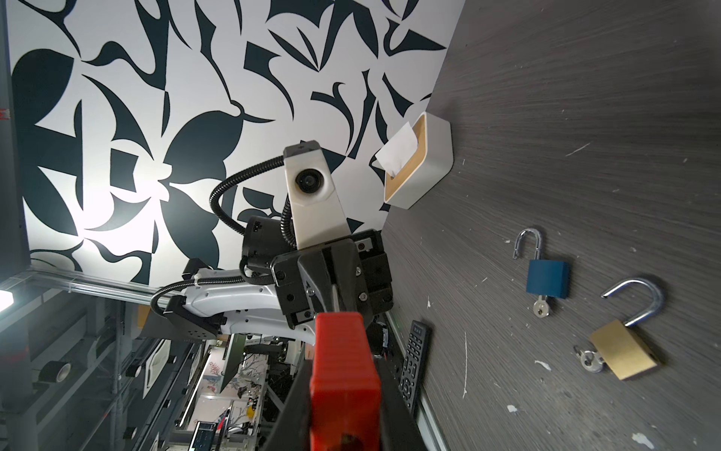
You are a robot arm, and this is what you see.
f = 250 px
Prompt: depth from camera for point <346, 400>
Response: 6.9 cm.

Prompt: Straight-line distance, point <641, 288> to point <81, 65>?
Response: 99.3 cm.

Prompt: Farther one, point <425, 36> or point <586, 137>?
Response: Point <425, 36>.

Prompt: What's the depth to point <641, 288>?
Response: 20.0 cm.

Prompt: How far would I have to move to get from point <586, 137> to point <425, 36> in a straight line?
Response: 54.5 cm.

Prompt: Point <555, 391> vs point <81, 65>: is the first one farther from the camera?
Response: No.

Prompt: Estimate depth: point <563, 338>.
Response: 24.2 cm.

